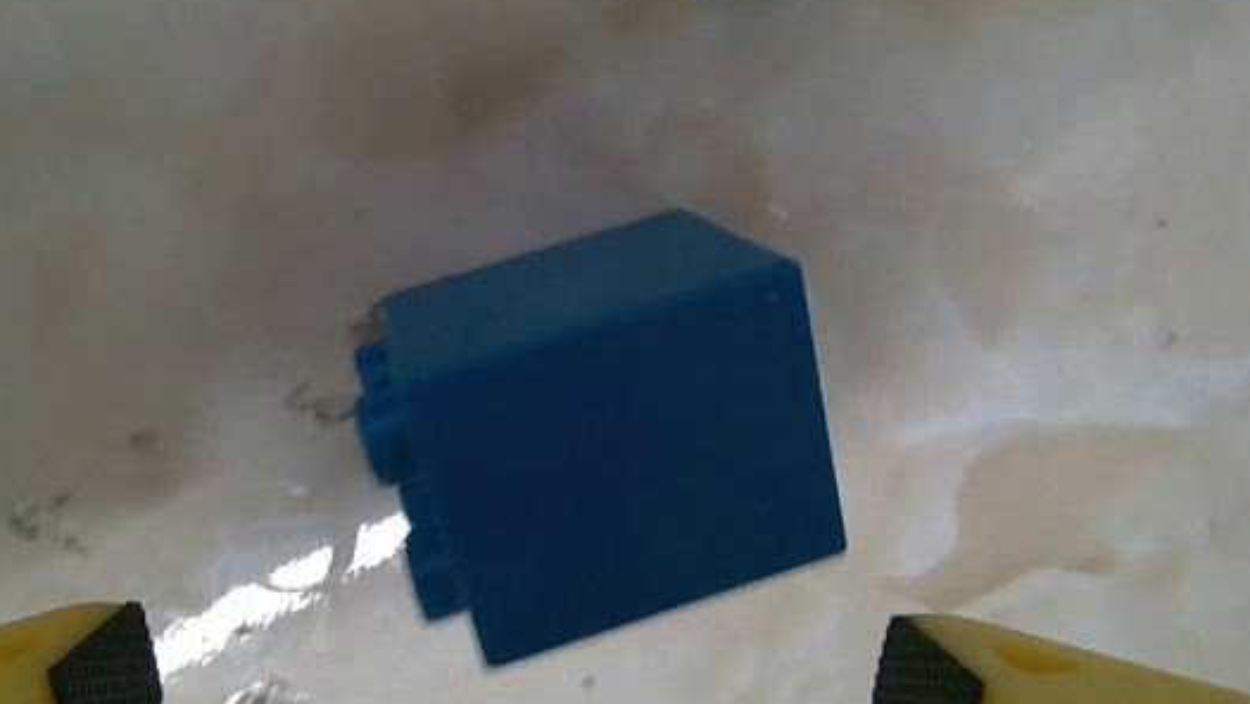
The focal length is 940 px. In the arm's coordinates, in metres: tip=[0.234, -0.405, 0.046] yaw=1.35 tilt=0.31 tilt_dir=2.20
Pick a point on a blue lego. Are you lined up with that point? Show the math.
Blue lego: at (590, 415)
Spot straight below the gripper: (517, 656)
Error right in the image ≈ 0.005 m
Error up in the image ≈ 0.026 m
Image right, in the arm's axes = (cos(yaw), sin(yaw)) = (cos(1.35), sin(1.35)) = (0.219, 0.976)
Image up, in the arm's axes = (-sin(yaw), cos(yaw)) = (-0.976, 0.219)
Move = error right * image right + error up * image up = 0.005 * (0.219, 0.976) + 0.026 * (-0.976, 0.219) = (-0.024, 0.011) m
Goal = tip + move = (0.234, -0.405) + (-0.024, 0.011) = (0.210, -0.394) m
Distance to move = sqrt((-0.024)^2 + 0.011^2) = 0.026 m
Lined up (within 0.02 m)? 0.026 >= 0.02, so no
